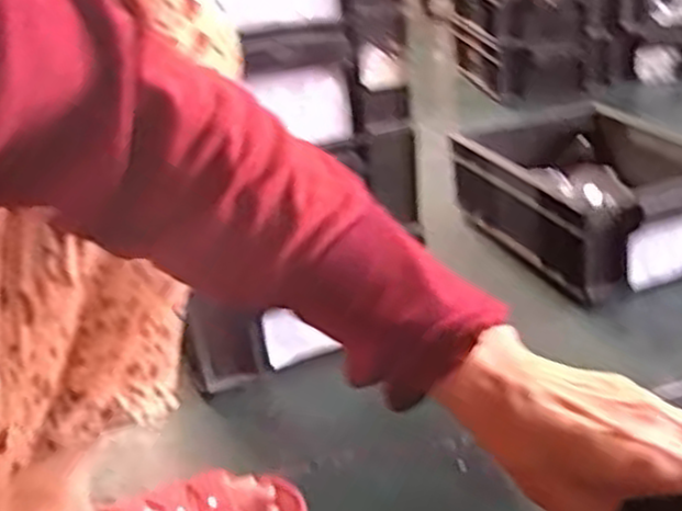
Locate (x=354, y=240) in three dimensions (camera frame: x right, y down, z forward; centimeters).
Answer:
(0.7, -0.6, 37.6)

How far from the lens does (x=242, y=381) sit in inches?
32.73

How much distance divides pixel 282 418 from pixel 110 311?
30.7 centimetres

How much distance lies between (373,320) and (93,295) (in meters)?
0.20

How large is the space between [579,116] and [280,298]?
0.90 metres

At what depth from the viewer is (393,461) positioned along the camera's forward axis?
0.71 meters

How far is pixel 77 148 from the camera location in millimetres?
358

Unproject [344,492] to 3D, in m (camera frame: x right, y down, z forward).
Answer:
(0.006, 0.194, 0.693)

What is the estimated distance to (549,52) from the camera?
162.3 centimetres

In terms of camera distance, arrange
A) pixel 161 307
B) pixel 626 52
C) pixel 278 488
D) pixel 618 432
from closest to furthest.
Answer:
pixel 618 432
pixel 161 307
pixel 278 488
pixel 626 52

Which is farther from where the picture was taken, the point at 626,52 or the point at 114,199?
the point at 626,52

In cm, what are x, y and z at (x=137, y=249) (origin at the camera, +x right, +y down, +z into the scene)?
(-8.4, -0.2, 38.8)

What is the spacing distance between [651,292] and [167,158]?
2.246 feet

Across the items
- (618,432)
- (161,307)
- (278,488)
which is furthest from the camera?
(278,488)

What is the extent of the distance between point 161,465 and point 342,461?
158 mm

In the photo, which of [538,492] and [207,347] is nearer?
[538,492]

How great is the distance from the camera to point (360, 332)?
38.0 centimetres

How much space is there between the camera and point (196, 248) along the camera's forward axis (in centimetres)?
38.1

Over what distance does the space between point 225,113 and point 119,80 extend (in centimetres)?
4.3

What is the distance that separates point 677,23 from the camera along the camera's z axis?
1641 millimetres

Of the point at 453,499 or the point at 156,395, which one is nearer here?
the point at 156,395

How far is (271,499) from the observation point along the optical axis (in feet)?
2.11

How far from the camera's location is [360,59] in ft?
2.53
